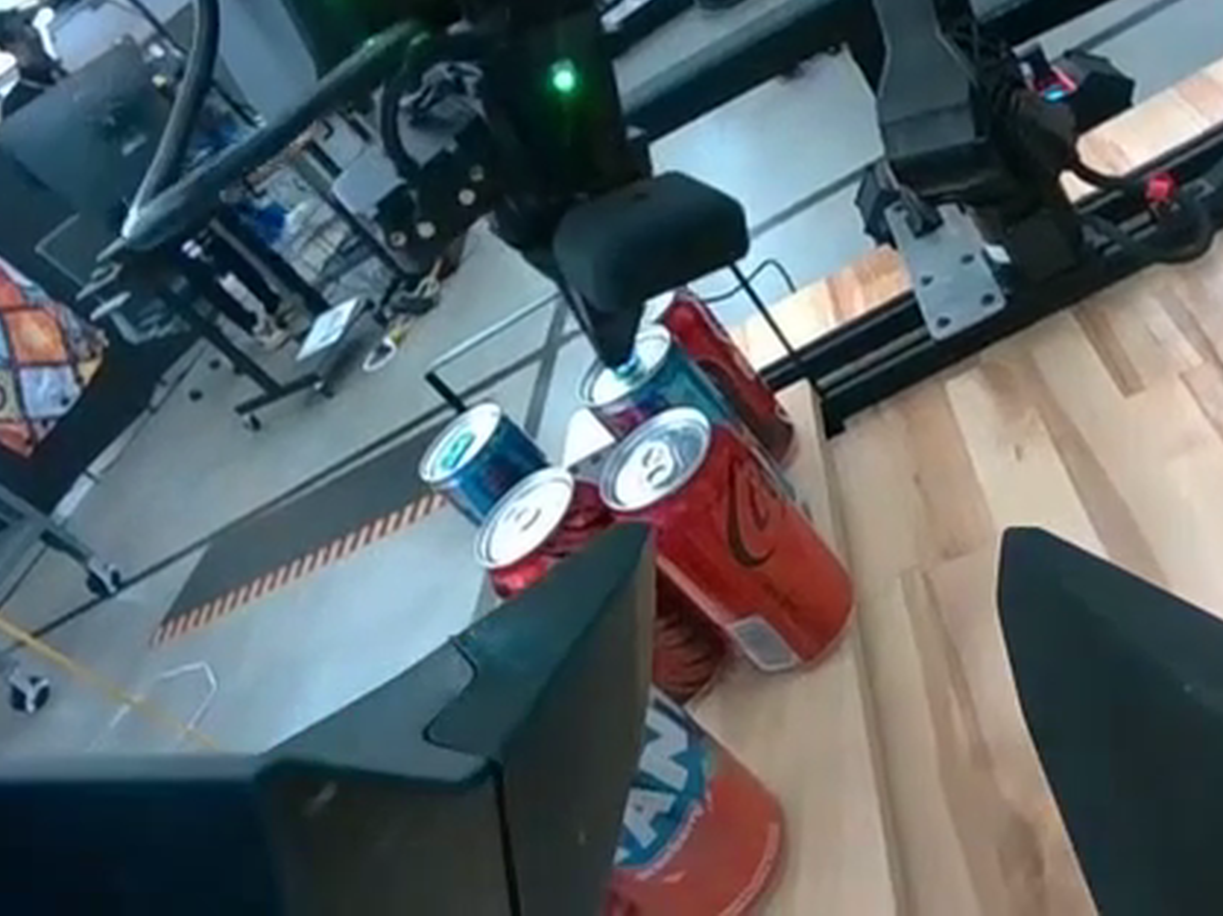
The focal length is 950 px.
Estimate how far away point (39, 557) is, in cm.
424.0
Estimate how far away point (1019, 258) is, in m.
0.574
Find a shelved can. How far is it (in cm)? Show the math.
Location: (484, 458)
Edges: (448, 495), (516, 427)
Span in the image = √((516 − 448)² + (495 − 427)²) = 96 px
Actual span ≈ 4.7 cm
Depth = focal length × actual span / span in the image = 950 × 4.7 / 96 = 46.5 cm
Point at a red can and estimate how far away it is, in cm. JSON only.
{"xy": [548, 516], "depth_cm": 40.8}
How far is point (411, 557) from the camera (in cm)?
270.6
